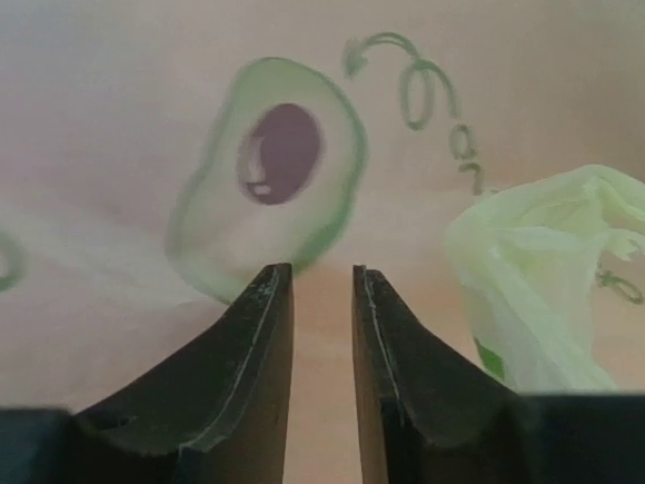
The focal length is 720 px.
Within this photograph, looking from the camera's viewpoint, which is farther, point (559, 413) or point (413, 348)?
point (413, 348)

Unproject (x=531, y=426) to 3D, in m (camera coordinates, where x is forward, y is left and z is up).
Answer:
(0.035, -0.010, -0.009)

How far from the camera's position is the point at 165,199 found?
0.571ft

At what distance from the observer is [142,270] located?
178 millimetres

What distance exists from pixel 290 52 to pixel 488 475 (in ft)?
0.48

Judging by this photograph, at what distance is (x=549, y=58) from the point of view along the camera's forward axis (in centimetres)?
20.1

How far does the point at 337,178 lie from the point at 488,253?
4.3 cm

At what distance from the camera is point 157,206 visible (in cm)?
17.4

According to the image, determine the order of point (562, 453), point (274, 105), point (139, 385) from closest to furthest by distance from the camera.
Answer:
point (562, 453), point (139, 385), point (274, 105)

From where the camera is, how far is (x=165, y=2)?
160 millimetres

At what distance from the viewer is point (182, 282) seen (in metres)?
0.18

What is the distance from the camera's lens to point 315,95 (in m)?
0.18

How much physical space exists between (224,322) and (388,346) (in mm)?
26

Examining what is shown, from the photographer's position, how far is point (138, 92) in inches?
6.44

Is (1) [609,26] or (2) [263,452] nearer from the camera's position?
(2) [263,452]

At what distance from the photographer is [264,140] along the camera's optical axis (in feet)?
0.58

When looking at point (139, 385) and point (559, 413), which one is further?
point (139, 385)

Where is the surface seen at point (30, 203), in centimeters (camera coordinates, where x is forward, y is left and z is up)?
(16.4, 6.7, 0.9)

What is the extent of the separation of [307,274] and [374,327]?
0.274 ft

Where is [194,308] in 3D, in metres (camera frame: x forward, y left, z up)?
(0.183, 0.032, -0.017)

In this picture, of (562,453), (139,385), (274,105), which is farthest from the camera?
(274,105)

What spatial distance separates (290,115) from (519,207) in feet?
0.21
